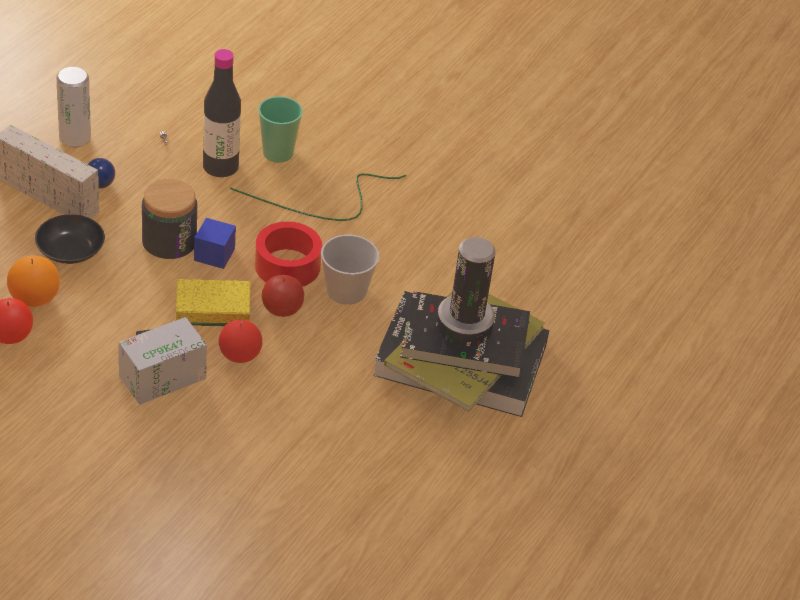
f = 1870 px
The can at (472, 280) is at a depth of 2.69 m.
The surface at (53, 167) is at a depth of 2.95 m.
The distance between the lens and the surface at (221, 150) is 3.07 m.
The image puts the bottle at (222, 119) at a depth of 3.02 m.
